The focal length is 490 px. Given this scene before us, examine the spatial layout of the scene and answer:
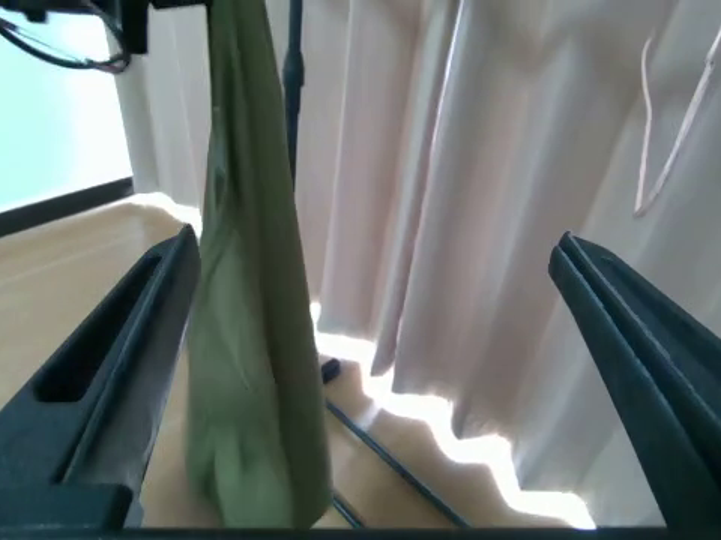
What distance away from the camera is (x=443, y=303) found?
101.2 centimetres

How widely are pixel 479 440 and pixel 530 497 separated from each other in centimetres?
15.3

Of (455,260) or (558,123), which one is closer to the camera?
(558,123)

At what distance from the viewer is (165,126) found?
1383mm

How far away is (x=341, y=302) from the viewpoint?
3.938ft

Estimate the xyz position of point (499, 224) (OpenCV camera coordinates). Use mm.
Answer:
(238, -78, 846)

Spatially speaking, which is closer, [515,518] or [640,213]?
[640,213]

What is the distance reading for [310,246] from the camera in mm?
1247

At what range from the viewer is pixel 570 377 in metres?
0.902

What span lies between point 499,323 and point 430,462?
36.3 cm

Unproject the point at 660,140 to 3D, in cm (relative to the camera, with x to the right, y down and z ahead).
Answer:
(38.4, -16.7, 63.3)

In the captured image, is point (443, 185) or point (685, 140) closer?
point (685, 140)

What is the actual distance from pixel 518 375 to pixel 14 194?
1.787 m

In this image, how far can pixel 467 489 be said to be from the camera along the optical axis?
39.99 inches

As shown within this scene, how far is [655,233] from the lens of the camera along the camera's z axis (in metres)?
0.693

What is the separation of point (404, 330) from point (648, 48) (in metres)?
0.670

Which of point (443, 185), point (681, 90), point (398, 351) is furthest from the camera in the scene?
point (398, 351)

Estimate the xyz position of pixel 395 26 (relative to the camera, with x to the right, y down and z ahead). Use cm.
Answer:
(5.4, -37.9, 75.5)

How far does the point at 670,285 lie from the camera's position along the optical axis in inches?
28.14

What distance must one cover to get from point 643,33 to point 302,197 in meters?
0.753

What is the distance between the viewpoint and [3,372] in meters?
1.209

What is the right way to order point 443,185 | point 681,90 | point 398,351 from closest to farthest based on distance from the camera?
point 681,90 → point 443,185 → point 398,351

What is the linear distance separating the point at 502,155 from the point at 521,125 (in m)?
0.058
